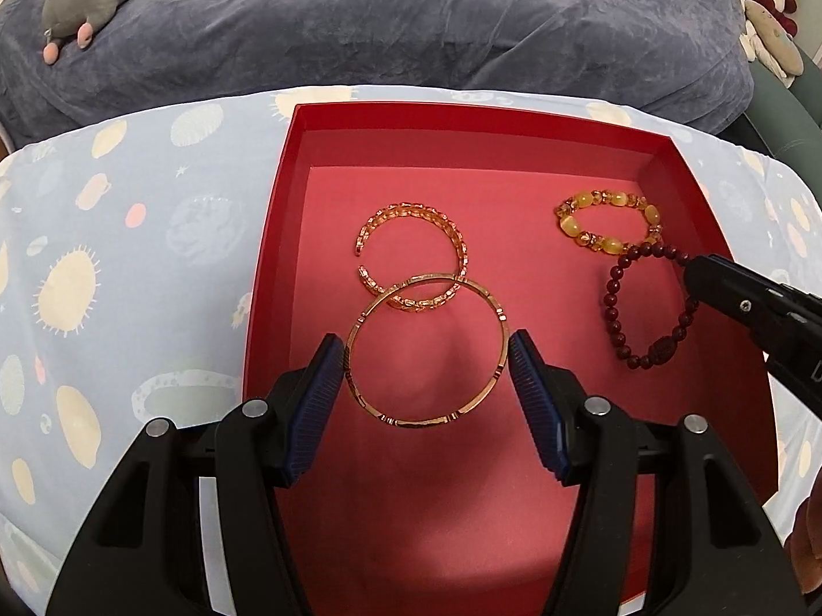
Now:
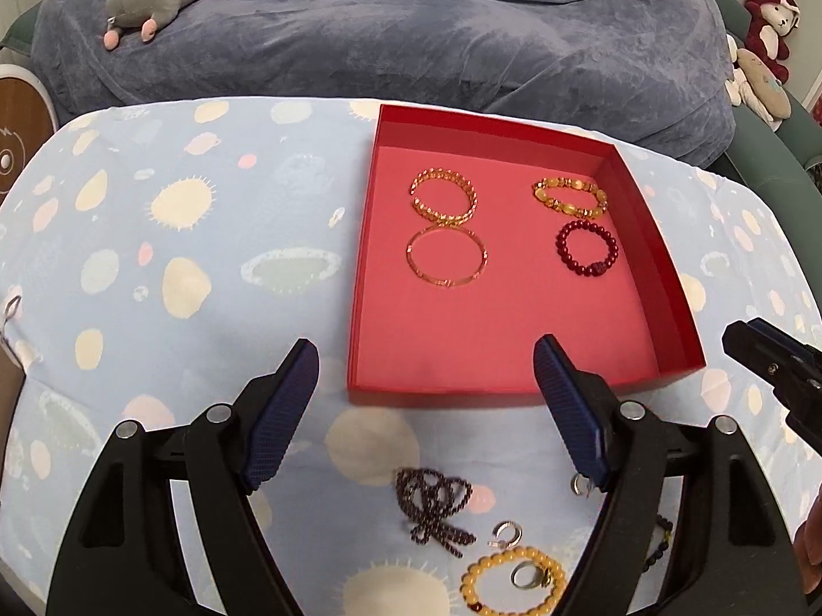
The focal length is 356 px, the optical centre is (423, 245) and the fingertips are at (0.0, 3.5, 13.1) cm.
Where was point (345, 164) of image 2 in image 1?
[257, 205]
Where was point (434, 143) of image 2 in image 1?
[397, 154]
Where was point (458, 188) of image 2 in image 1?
[439, 232]
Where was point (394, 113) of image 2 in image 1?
[323, 116]
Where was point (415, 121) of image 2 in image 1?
[361, 118]
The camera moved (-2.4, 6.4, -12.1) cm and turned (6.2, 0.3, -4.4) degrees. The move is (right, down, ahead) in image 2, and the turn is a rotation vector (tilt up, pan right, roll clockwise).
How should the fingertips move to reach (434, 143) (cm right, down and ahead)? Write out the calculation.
Match in image 1: (397, 154)
Lens distortion: small
Without the rotation = (397, 154) rotated by (-6.2, -0.3, 4.4) degrees = (401, 192)
Shift in y = 192 - 143 = 49 px
Pixels from centre = 192 - 245 = -53 px
Depth = (focal length * move down - pixels from centre * move ahead) / shift = (356 * 6.4 - (-53) * (-12.1)) / 49 = (2278.4 - 641.3) / 49 = 1637.1 / 49 = 33.4 cm
Right of the camera ~ 1.0 cm
Down from the camera ~ -9.8 cm
Offset = (right, down, depth) - fingertips = (1.0, -9.8, 33.4) - (0.0, 3.5, 13.1) = (1.0, -13.3, 20.3) cm
Would the fingertips close on that exact spot? no
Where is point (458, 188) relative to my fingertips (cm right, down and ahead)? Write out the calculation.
Match in image 1: (439, 232)
Lens distortion: small
Without the rotation = (439, 232) rotated by (-6.2, -0.3, 4.4) degrees = (437, 272)
Shift in y = 272 - 188 = 84 px
Pixels from centre = 272 - 245 = 27 px
Depth = (focal length * move down - pixels from centre * move ahead) / shift = (356 * 6.4 - 27 * (-12.1)) / 84 = (2278.4 - (-326.7)) / 84 = 2605.1 / 84 = 31.0 cm
Right of the camera = (x - centre x) * depth / focal length = (458 - 423) * 31.0 / 356 = 3.0 cm
Down from the camera = (y - centre y) * depth / focal length = (188 - 245) * 31.0 / 356 = -5.0 cm
Offset = (right, down, depth) - fingertips = (3.0, -5.0, 31.0) - (0.0, 3.5, 13.1) = (3.0, -8.5, 17.9) cm
Would the fingertips close on that exact spot? no
